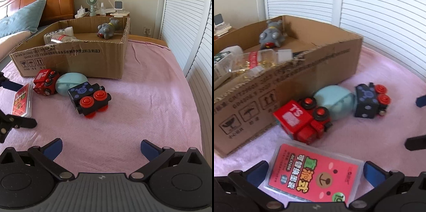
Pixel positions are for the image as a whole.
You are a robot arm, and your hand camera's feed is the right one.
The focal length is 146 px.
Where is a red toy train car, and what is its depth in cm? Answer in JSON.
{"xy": [302, 122], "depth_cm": 15.2}
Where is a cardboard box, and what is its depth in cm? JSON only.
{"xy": [271, 90], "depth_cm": 14.0}
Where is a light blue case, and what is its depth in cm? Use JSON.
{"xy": [336, 104], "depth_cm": 17.6}
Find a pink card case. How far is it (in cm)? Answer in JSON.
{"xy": [316, 177], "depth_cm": 13.1}
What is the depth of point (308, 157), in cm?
13.8
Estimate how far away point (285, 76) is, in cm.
13.9
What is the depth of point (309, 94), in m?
0.188
